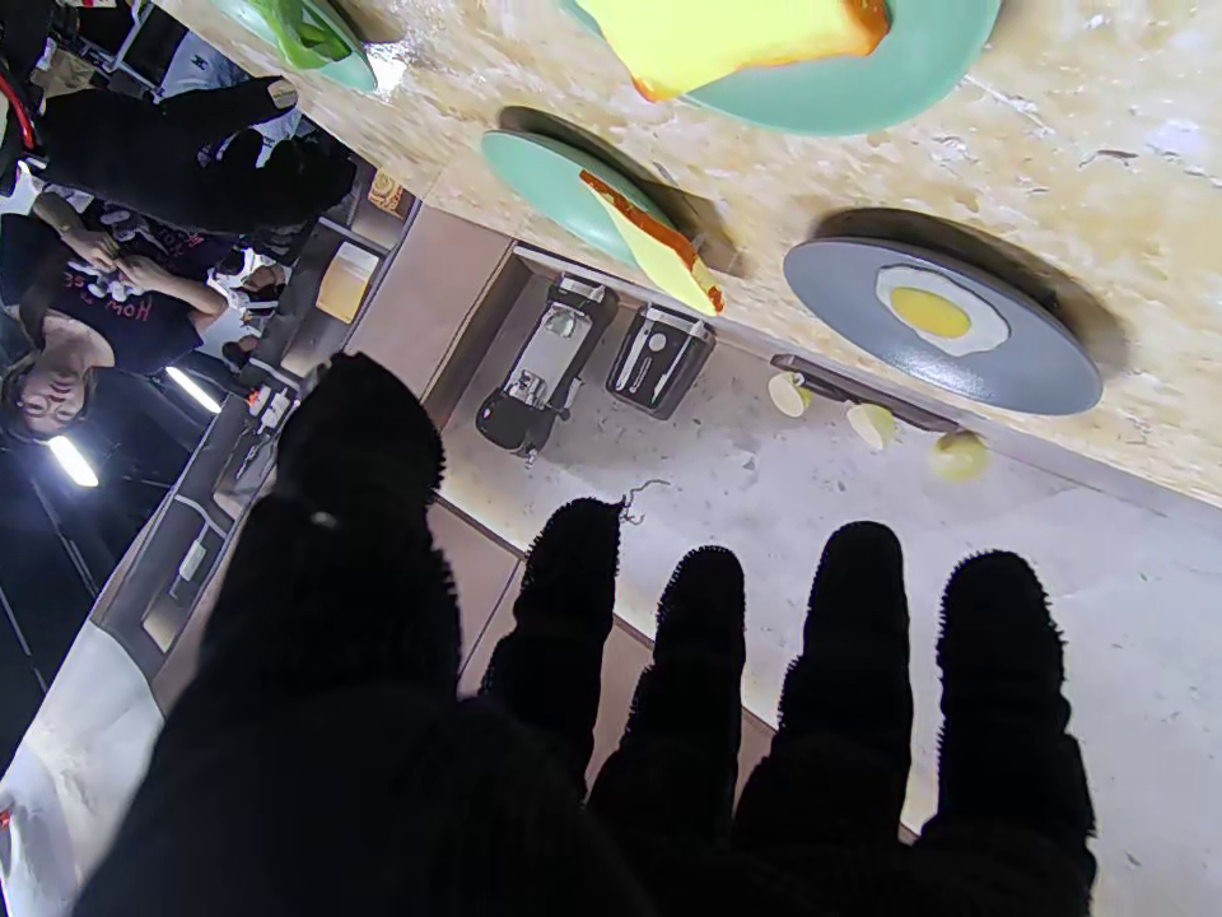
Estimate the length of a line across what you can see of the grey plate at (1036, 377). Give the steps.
Physical size ≈ 17.2 cm
Opposite edges: (787, 254), (1101, 389)
Apparent size = sqrt((1101 - 787)^2 + (389 - 254)^2) = 342 px
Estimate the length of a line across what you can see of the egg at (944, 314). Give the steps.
Physical size ≈ 7.8 cm
Opposite edges: (877, 274), (997, 346)
Apparent size = sqrt((997 - 877)^2 + (346 - 274)^2) = 140 px
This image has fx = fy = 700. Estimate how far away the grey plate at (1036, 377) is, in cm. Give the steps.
Depth = focal length * physical size / apparent size = 700 * 17.2 / 342 = 35.2 cm
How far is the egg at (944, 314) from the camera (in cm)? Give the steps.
Depth = focal length * physical size / apparent size = 700 * 7.8 / 140 = 39.0 cm
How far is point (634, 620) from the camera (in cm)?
69.1
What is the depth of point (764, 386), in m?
0.693
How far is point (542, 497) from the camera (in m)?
0.768
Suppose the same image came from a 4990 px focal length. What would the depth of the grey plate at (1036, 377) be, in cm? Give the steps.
Depth = focal length * physical size / apparent size = 4990 * 17.2 / 342 = 251.0 cm
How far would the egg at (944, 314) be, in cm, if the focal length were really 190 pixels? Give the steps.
Depth = focal length * physical size / apparent size = 190 * 7.8 / 140 = 10.6 cm
